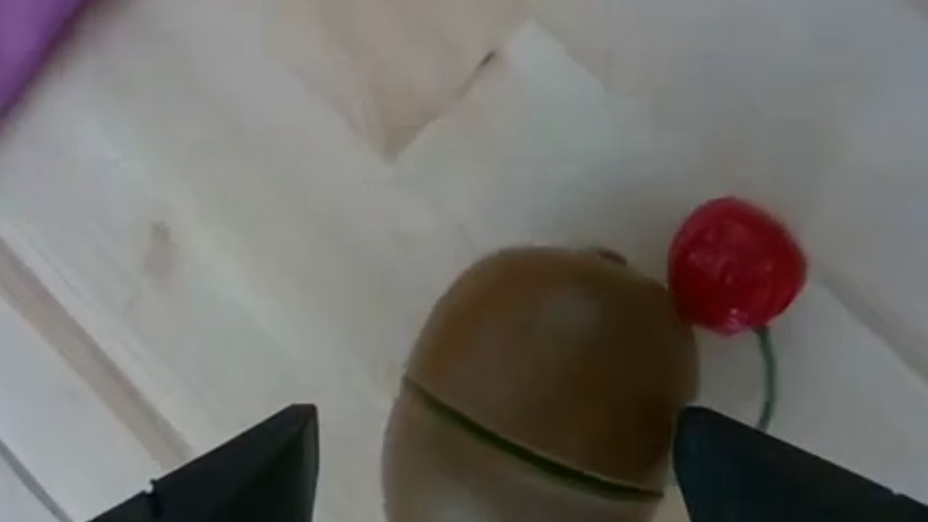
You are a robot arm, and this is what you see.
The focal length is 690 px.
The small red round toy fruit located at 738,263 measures 23 mm across.
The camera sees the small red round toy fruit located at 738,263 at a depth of 124 mm.
